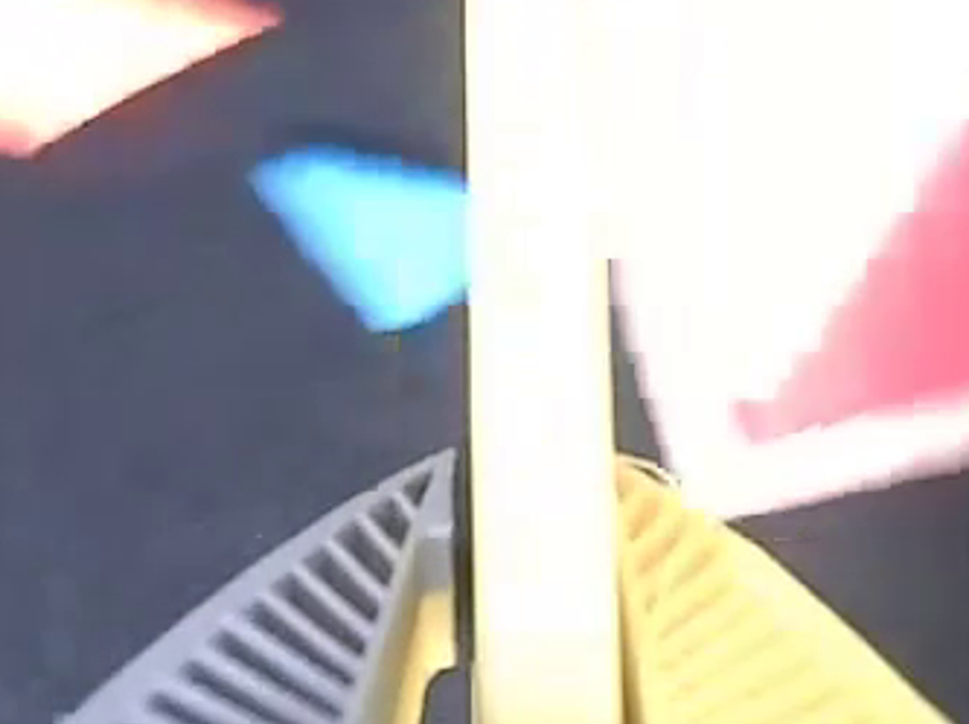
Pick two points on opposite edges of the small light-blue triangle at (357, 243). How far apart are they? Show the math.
True span ≈ 2.6 cm
Opposite edges: (357, 152), (357, 312)
Span in the image = 312 − 152 = 160 px
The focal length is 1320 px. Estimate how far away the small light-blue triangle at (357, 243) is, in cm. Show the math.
Depth = focal length × true span ÷ span in the image = 1320 × 2.6 ÷ 160 = 21.4 cm
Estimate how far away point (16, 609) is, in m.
0.23
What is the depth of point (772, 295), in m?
0.21
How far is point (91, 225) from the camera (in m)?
0.21
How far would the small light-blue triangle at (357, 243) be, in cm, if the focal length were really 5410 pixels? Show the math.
Depth = focal length × true span ÷ span in the image = 5410 × 2.6 ÷ 160 = 87.9 cm
